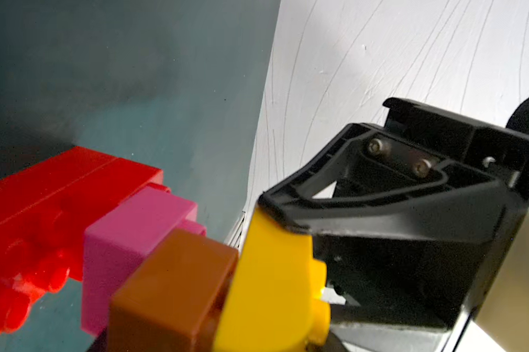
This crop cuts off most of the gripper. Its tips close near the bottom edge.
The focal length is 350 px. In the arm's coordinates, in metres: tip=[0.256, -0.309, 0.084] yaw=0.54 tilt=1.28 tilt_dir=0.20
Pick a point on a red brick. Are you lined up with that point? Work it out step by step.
Red brick: pixel (3, 252)
Spot straight below the gripper: (93, 300)
Gap right in the image ≈ -0.002 m
Gap up in the image ≈ 0.021 m
Image right, in the arm's axes = (cos(yaw), sin(yaw)) = (cos(0.54), sin(0.54)) = (0.858, 0.514)
Image up, in the arm's axes = (-sin(yaw), cos(yaw)) = (-0.514, 0.858)
Move = gap right × image right + gap up × image up = -0.002 × (0.858, 0.514) + 0.021 × (-0.514, 0.858) = (-0.013, 0.017) m
Target = tip + move = (0.256, -0.309) + (-0.013, 0.017) = (0.243, -0.292) m
Length of the move = √((-0.013)² + 0.017²) = 0.021 m
Lined up (within 0.02 m)? 0.021 ≥ 0.02, so no
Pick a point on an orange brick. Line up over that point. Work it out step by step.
Orange brick: pixel (167, 322)
Spot straight below the gripper: (93, 300)
Gap right in the image ≈ -0.008 m, ignoring height (the point only appears right of the landing spot because of the viewpoint)
Gap up in the image ≈ 0.030 m, ignoring height (the point only appears below the landing spot because of the viewpoint)
Image right, in the arm's axes = (cos(yaw), sin(yaw)) = (cos(0.54), sin(0.54)) = (0.858, 0.514)
Image up, in the arm's axes = (-sin(yaw), cos(yaw)) = (-0.514, 0.858)
Move = gap right × image right + gap up × image up = -0.008 × (0.858, 0.514) + 0.030 × (-0.514, 0.858) = (-0.022, 0.022) m
Target = tip + move = (0.256, -0.309) + (-0.022, 0.022) = (0.234, -0.287) m
Length of the move = √((-0.022)² + 0.022²) = 0.031 m
Lined up before the move (within 0.02 m)? 0.031 ≥ 0.02, so no
